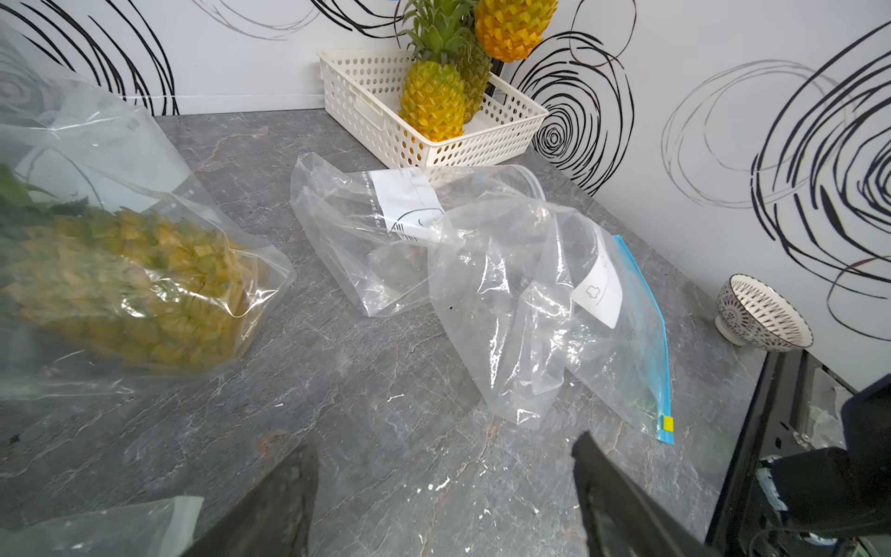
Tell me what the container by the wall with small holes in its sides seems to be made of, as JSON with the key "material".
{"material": "plastic"}
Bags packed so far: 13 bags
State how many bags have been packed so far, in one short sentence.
So far, 13 bags have been packed.
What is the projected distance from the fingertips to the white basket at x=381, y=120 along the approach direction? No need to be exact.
Approximately 41 centimetres
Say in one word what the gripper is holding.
Nothing
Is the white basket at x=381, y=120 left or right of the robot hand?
Left
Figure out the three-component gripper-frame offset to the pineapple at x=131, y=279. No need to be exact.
Left 17 centimetres; up 1 centimetre; forward 9 centimetres
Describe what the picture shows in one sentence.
A gripper is over a grey marbled surface with clear plastic bags, one of them around a pineapple, and a white basket of pineapples stands near a white wall with black swirl patterns.
